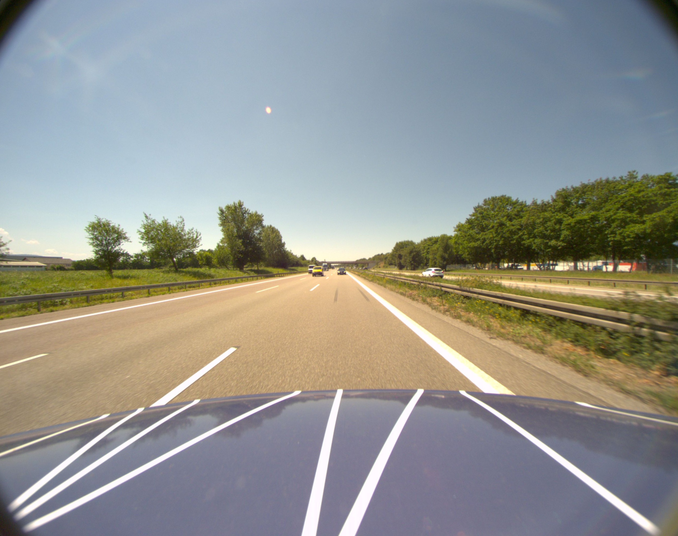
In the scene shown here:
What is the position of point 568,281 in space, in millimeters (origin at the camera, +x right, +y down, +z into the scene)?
(23001, 1063, 24029)

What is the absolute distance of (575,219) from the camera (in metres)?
33.8

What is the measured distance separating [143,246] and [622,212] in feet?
193

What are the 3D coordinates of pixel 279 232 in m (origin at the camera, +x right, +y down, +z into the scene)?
(-19.90, -12.35, 77.47)

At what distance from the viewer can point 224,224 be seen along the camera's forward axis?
168 feet

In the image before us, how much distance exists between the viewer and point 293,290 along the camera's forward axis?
18.3m

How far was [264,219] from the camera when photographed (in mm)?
55221

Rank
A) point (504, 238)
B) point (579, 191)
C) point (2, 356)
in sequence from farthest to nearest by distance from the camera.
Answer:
point (504, 238)
point (579, 191)
point (2, 356)

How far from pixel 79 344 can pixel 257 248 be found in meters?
46.0

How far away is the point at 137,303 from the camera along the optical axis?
1307cm

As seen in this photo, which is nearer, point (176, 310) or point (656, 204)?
point (176, 310)

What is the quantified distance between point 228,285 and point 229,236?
69.9 ft

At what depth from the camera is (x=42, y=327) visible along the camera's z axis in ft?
26.6

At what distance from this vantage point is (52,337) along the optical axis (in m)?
6.56

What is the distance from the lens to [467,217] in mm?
63968

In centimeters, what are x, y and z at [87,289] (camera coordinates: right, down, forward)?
(-1508, 110, 1419)

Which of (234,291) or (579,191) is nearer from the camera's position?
(234,291)

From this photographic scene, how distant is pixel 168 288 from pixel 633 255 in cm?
6581

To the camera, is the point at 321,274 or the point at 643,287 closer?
the point at 643,287

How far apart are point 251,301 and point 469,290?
10.1 meters

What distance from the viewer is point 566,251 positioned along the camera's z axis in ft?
140

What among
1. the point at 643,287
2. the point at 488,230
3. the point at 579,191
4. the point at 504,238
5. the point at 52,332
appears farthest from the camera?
the point at 488,230

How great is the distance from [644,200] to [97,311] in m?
55.7
